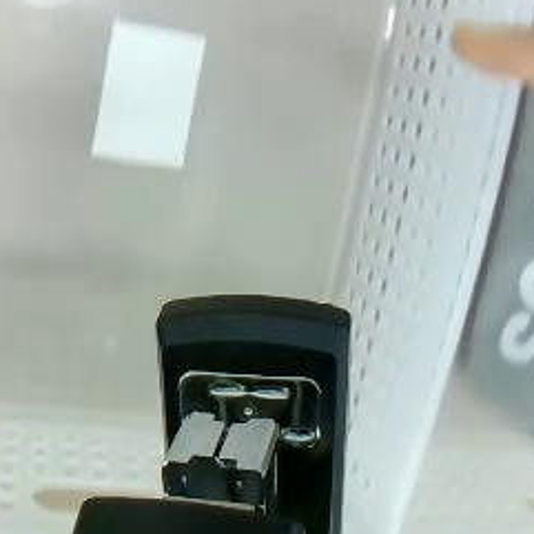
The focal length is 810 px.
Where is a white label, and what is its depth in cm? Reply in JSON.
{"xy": [153, 60], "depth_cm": 29.2}
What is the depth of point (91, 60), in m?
0.288
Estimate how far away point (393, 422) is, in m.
0.299
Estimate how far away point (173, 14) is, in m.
0.288
